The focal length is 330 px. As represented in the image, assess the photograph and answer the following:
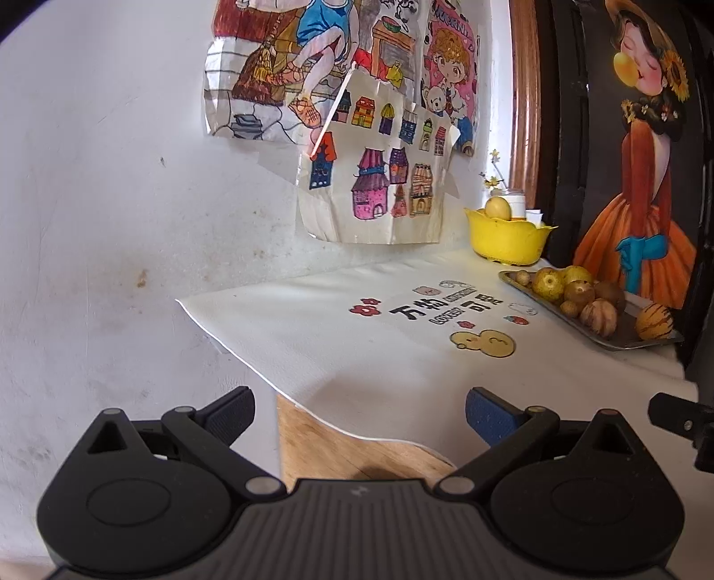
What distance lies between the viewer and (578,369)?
24.9 centimetres

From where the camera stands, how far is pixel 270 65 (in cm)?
30.1

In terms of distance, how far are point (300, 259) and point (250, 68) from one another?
0.257m

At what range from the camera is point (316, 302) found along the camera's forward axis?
0.350 metres

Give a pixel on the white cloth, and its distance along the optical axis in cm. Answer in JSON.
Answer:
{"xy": [348, 339], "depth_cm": 27.8}

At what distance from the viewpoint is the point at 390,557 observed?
4.1 centimetres

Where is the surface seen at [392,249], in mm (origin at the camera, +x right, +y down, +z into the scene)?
(56, -105, 566)

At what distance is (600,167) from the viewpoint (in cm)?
77.0

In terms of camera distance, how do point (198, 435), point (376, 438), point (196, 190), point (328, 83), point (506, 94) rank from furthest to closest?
point (506, 94) → point (328, 83) → point (196, 190) → point (376, 438) → point (198, 435)

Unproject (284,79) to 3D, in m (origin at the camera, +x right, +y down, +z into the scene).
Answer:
(-0.091, -0.279, 0.322)

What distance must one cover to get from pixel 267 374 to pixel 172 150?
24.6cm

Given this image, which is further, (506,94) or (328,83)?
(506,94)

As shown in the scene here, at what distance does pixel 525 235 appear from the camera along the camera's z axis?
59.6 cm

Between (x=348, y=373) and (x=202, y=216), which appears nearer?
(x=348, y=373)

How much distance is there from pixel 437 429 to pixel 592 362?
0.664ft

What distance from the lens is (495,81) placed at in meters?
0.660

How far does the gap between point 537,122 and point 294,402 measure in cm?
83.8

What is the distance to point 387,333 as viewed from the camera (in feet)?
0.967
